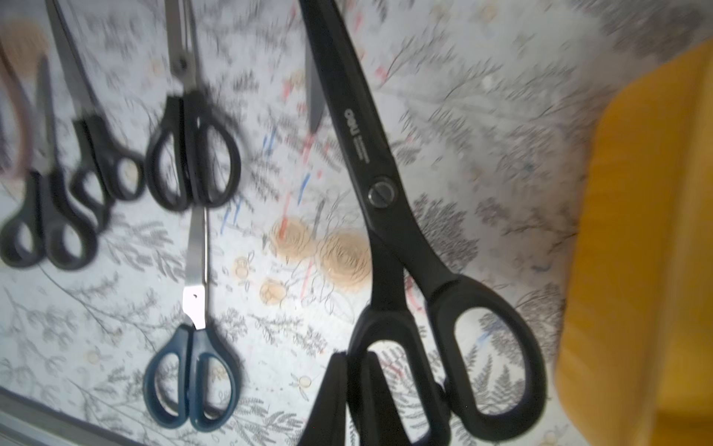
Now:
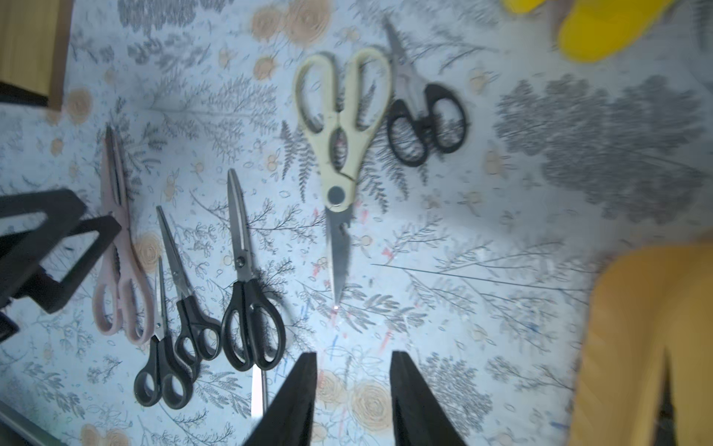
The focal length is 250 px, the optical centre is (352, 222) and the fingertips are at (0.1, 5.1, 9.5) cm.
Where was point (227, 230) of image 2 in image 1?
[161, 25]
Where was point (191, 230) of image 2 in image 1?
[102, 21]
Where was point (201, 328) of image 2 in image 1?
[113, 157]
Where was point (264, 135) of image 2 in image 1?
out of view
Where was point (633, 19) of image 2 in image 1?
out of view
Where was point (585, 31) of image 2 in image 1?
out of view
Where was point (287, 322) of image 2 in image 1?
[244, 156]
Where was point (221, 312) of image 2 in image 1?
[146, 140]
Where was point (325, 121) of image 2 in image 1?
out of view
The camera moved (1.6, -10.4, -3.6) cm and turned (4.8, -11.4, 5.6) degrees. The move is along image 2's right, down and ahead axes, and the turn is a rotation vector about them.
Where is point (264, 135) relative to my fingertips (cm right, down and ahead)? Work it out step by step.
In image 1: out of view, so can't triangulate
Depth ≈ 22.8 cm
Right of the camera ≈ -8.0 cm
Down from the camera ≈ -7.4 cm
Offset = (right, down, depth) - fingertips = (-8.0, -7.4, 22.8) - (0.1, 5.1, 9.5) = (-8.1, -12.5, 13.3) cm
Between the fingers? no
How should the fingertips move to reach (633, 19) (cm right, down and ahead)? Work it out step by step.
In image 1: out of view, so can't triangulate
Depth ≈ 13.5 cm
Right of the camera ≈ 15.2 cm
Down from the camera ≈ -10.2 cm
Offset = (right, down, depth) - fingertips = (15.2, -10.2, 13.5) - (0.1, 5.1, 9.5) = (15.1, -15.3, 4.0) cm
Between the fingers? no
